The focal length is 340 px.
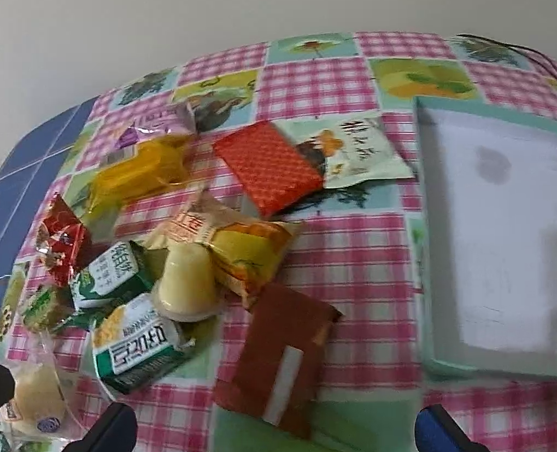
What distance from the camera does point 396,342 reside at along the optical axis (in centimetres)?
17.8

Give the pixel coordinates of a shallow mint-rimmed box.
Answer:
[431, 250]

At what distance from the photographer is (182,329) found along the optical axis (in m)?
0.191

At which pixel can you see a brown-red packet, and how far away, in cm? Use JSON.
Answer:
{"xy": [277, 354], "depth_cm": 16.0}

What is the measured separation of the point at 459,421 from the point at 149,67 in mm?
592

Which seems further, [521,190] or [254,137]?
[254,137]

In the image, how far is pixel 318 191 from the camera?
25.8 cm

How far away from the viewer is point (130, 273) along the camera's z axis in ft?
0.725

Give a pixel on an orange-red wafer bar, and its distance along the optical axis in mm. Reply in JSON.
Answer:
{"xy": [267, 168], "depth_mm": 270}

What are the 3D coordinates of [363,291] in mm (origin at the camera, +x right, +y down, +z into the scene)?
(53, 39, 202)

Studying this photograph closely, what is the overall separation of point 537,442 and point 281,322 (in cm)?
16.9

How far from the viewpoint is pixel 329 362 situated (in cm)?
17.9

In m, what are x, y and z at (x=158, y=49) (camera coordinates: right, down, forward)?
(-0.182, -0.293, 0.463)

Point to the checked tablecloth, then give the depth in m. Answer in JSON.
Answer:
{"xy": [321, 64], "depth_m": 0.372}

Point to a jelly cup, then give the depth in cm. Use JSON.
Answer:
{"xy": [185, 283], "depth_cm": 19.4}

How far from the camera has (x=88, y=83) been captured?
508 millimetres

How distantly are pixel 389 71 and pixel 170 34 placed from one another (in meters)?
0.326

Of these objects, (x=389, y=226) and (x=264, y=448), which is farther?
(x=389, y=226)

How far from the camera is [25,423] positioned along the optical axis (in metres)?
0.151

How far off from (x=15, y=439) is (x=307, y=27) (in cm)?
57.6

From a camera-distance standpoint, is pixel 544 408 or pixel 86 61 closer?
pixel 544 408

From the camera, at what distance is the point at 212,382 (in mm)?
184
